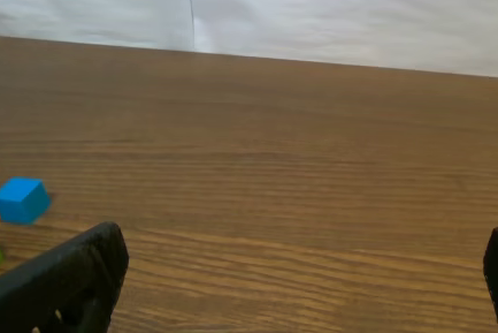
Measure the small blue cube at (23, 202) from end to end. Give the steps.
Real size ≈ 3.9 cm
Edge pixels: (6, 183), (37, 218)
Apparent size = √((37 - 6)² + (218 - 183)²) = 47 px
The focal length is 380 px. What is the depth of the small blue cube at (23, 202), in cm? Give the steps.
Depth = focal length × real size / apparent size = 380 × 3.9 / 47 = 31.5 cm
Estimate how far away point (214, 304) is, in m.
0.261
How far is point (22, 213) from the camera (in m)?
0.310
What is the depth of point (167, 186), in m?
0.363
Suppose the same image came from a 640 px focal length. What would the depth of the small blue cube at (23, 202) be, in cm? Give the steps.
Depth = focal length × real size / apparent size = 640 × 3.9 / 47 = 53.1 cm
